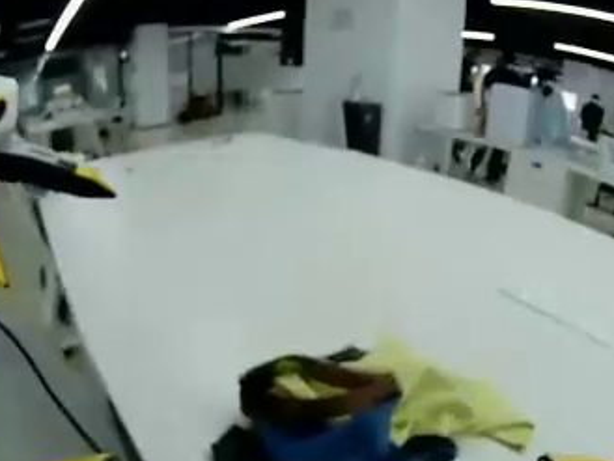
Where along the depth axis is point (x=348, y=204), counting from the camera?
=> ~98.8 centimeters
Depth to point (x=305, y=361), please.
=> ~32.1 centimeters
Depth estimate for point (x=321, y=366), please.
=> ~31.5 centimeters
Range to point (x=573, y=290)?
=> ~61.2 centimeters
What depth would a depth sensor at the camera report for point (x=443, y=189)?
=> ~116.7 centimeters
